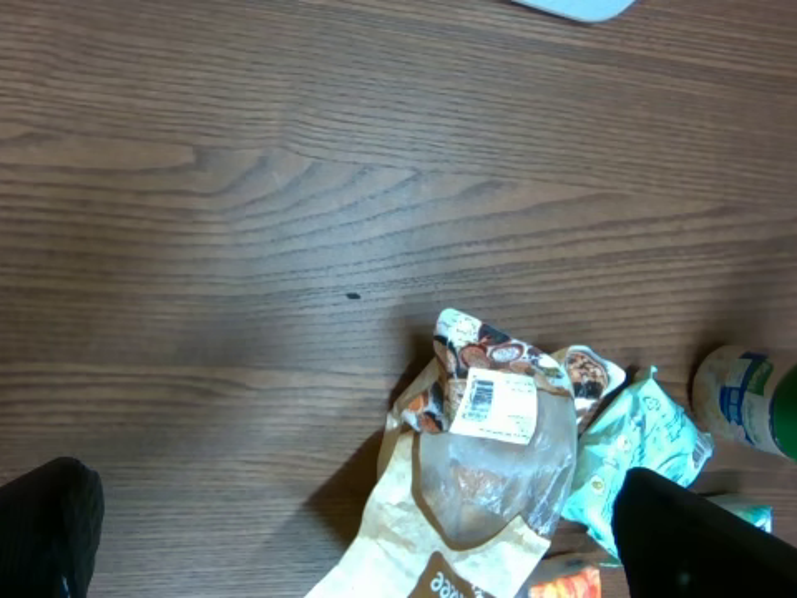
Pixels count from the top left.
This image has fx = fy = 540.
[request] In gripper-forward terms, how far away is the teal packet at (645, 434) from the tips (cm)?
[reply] About 20 centimeters
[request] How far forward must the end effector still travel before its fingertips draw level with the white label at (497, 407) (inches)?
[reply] About 7 inches
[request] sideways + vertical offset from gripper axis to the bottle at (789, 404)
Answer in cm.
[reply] Right by 26 centimeters, down by 12 centimeters
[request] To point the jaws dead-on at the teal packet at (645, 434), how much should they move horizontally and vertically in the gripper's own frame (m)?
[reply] Right by 0.19 meters, down by 0.16 meters
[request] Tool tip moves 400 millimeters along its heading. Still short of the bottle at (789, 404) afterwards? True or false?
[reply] False
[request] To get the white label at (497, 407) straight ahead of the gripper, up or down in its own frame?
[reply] Down
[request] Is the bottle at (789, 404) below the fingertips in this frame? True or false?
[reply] False
